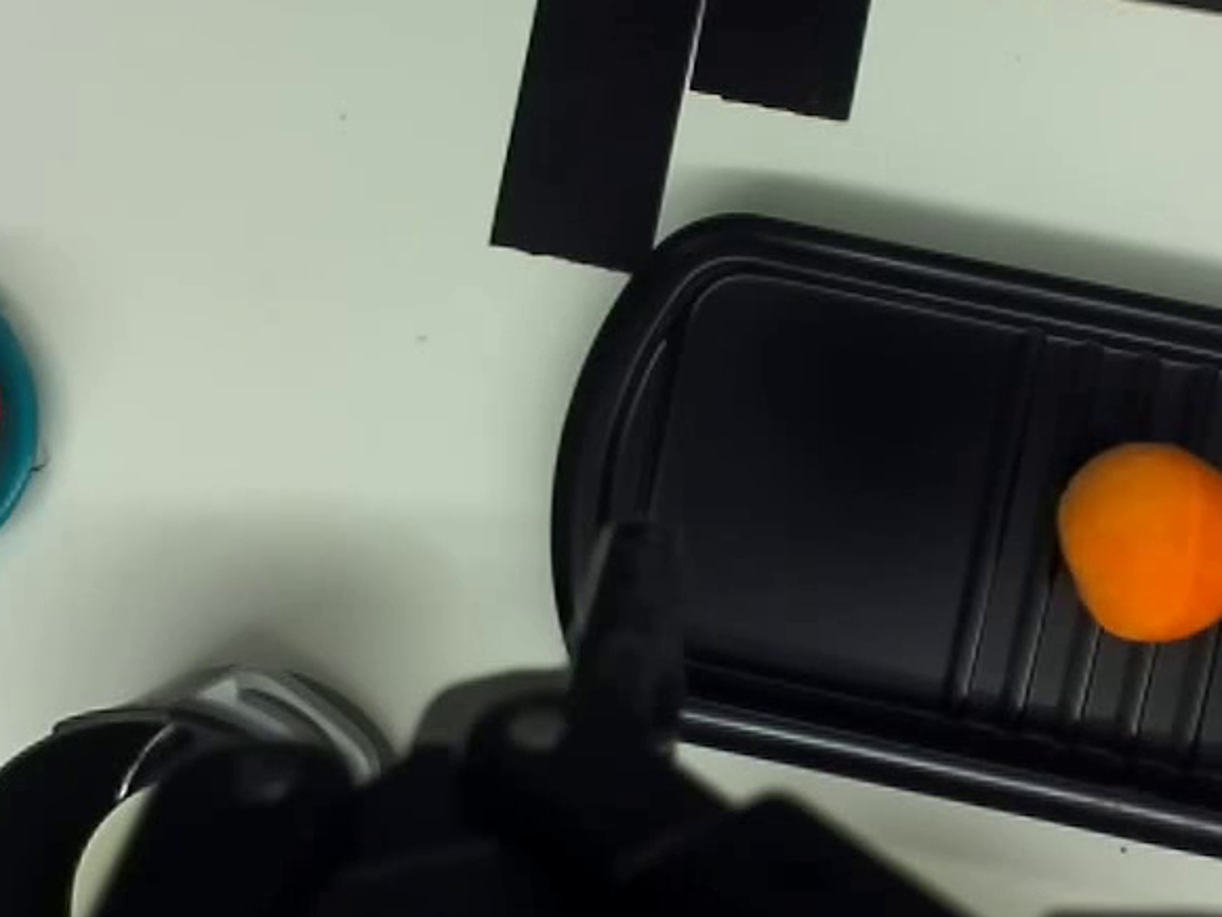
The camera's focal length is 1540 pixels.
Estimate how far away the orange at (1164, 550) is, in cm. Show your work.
Physical size ≈ 5.9 cm
Edge pixels: (1112, 446), (1205, 632)
Size in pixels = √((1205 - 1112)² + (632 - 446)²) = 208 px
Depth = focal length × physical size / size in pixels = 1540 × 5.9 / 208 = 43.7 cm
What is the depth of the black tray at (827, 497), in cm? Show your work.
Physical size ≈ 15.8 cm
Edge pixels: (951, 797), (1058, 278)
Size in pixels = √((1058 - 951)² + (797 - 278)²) = 530 px
Depth = focal length × physical size / size in pixels = 1540 × 15.8 / 530 = 45.9 cm
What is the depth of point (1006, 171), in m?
0.483
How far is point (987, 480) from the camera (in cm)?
47.7
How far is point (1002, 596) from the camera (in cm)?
47.8
